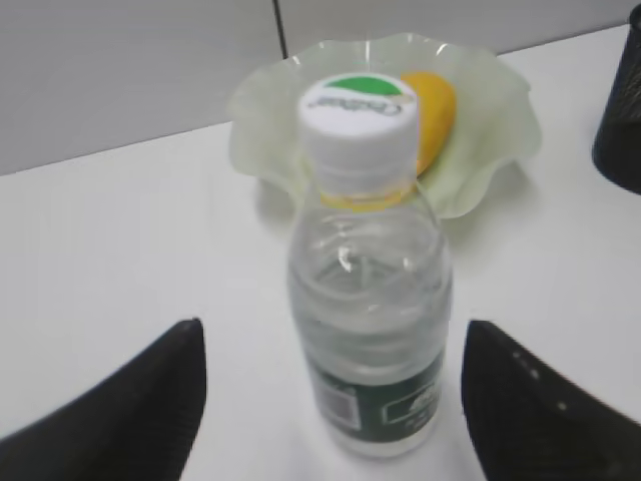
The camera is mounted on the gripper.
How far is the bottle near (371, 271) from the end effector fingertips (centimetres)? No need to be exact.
Around 4 centimetres, I'd say.
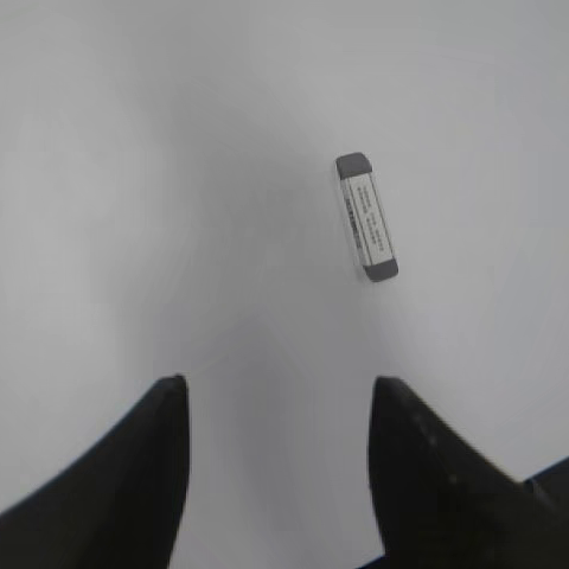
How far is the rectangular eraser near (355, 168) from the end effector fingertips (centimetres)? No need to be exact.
Around 20 centimetres, I'd say.
